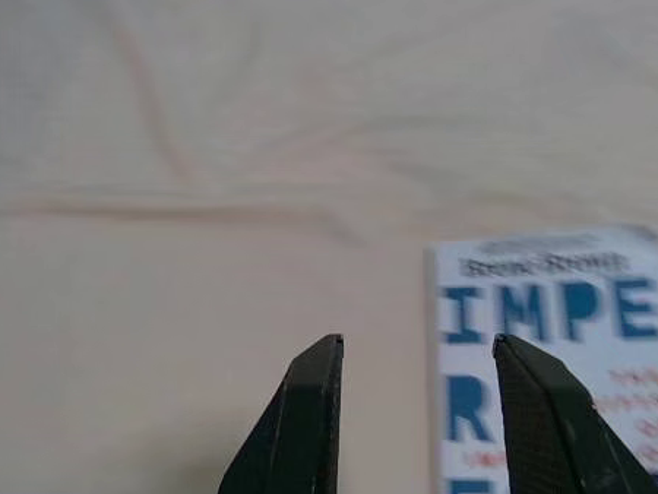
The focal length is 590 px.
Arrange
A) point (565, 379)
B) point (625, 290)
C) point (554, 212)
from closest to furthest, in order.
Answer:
point (565, 379)
point (625, 290)
point (554, 212)

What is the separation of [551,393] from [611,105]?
18.20 inches

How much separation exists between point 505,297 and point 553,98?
200 millimetres

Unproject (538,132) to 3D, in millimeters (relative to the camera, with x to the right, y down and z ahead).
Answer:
(165, -90, 462)

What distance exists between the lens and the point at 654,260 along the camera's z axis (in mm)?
361

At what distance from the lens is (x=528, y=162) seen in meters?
0.445

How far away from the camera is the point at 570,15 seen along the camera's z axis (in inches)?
21.16

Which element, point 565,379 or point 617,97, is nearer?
point 565,379

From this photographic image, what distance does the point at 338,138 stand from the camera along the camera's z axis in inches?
18.33

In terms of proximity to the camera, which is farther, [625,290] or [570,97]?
[570,97]

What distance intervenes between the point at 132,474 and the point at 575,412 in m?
0.328

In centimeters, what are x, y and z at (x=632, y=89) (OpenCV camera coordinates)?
(25.2, -13.0, 48.5)

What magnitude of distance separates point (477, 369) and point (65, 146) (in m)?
0.349

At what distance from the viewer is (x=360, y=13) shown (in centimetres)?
54.3

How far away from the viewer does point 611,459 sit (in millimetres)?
70

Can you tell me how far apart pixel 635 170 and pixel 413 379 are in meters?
0.241

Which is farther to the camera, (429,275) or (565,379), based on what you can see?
(429,275)

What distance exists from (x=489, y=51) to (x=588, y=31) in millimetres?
97

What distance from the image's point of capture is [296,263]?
1.345 ft

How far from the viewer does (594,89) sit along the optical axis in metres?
0.486

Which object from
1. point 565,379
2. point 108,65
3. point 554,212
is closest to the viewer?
point 565,379

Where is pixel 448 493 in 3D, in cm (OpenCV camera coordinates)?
(6.7, 13.8, 32.0)

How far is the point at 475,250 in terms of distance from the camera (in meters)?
0.398
